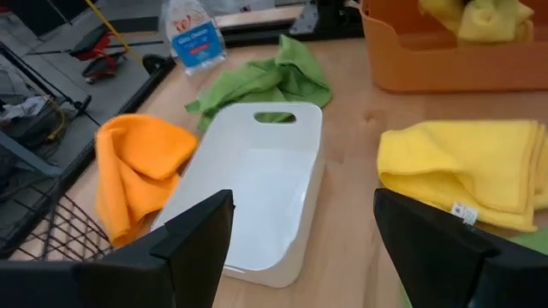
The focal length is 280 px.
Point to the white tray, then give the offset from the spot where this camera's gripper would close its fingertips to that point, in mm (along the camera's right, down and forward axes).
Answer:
(256,197), offset (-36, 33, 247)

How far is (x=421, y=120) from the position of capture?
0.375 metres

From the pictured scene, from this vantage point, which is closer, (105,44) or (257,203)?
(257,203)

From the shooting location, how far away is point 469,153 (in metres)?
0.283

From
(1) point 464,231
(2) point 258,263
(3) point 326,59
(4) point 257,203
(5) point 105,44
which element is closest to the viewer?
(1) point 464,231

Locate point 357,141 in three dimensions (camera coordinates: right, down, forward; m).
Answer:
(0.111, -0.021, 0.379)

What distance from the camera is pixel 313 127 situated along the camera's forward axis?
335 mm

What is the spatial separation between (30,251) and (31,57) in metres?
4.658

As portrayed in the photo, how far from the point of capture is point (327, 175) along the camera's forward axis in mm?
355

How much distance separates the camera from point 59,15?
407.7cm

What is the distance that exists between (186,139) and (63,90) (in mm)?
3499

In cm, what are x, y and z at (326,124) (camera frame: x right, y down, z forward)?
(7.5, -4.9, 41.6)

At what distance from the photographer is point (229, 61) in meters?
0.623

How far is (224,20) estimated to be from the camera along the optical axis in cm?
76.4

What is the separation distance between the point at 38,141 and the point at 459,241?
3359 mm

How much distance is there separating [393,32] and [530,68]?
16.6 cm

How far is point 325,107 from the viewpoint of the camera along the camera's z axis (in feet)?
1.445

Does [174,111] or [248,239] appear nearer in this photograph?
[248,239]
